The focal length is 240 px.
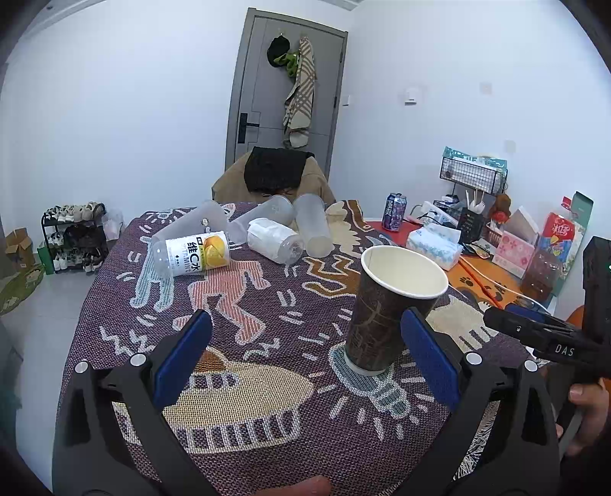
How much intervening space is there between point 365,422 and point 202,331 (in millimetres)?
197

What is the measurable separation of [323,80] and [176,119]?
121.7cm

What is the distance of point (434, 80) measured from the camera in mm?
887

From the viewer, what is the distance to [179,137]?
4.686 ft

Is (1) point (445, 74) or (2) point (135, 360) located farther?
(1) point (445, 74)

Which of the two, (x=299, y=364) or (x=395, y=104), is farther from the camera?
(x=395, y=104)

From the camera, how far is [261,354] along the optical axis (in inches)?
9.91

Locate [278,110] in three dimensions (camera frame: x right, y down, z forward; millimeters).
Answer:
(-209, -1056, 1620)

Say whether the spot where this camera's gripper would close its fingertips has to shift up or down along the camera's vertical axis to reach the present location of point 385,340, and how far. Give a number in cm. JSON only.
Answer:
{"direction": "down", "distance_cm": 5.6}

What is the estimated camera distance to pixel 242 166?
1.102m

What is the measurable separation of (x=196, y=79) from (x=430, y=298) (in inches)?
74.71

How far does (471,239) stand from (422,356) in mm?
833

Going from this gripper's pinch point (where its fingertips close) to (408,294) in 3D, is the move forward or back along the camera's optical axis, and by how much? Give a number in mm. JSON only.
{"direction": "forward", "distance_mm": 38}

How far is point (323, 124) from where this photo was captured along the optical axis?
1.806 metres

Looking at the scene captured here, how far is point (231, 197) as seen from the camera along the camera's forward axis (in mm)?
1111

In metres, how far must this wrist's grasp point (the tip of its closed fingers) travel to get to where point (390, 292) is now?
0.082

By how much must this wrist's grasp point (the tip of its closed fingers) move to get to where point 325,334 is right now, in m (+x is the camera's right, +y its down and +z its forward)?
(0.028, 0.085, 0.168)

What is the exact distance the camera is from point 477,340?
0.289 meters

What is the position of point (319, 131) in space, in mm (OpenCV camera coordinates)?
(124, -958, 1823)

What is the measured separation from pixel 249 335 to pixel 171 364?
0.222 metres

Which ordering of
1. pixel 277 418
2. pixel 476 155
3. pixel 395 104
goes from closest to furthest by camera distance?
pixel 277 418
pixel 476 155
pixel 395 104

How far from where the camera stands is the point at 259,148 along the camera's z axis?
3.702ft

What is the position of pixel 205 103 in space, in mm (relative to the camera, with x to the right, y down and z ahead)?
(-734, -1044, 1390)

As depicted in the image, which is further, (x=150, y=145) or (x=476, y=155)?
(x=150, y=145)

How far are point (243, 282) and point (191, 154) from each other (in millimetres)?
1561

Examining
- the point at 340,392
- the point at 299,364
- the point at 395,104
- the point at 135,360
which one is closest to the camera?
the point at 135,360

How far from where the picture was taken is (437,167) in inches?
39.80
